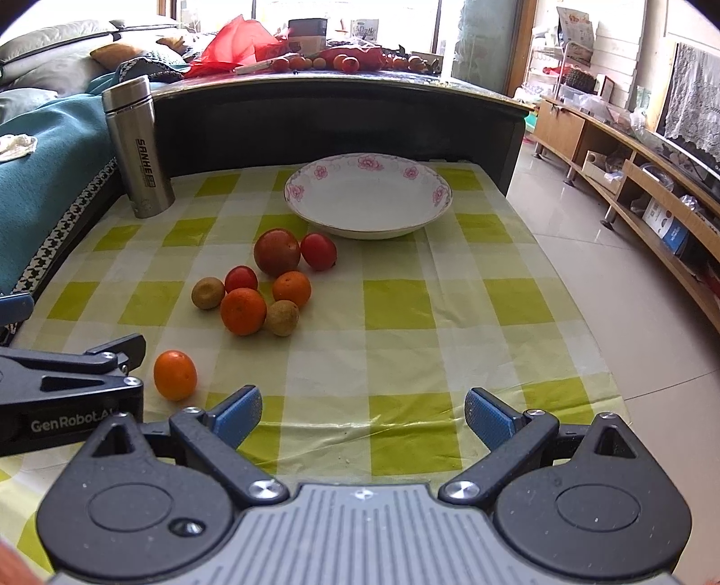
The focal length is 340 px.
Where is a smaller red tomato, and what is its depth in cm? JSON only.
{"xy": [318, 250], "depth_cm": 29.2}
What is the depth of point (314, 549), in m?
0.042
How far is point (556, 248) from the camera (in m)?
0.945
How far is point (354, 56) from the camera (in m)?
0.495
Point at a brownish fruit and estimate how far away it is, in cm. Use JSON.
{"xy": [276, 250], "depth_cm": 27.9}
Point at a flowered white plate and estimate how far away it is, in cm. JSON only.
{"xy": [363, 195], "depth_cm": 38.6}
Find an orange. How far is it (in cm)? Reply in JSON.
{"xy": [243, 309], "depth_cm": 23.7}
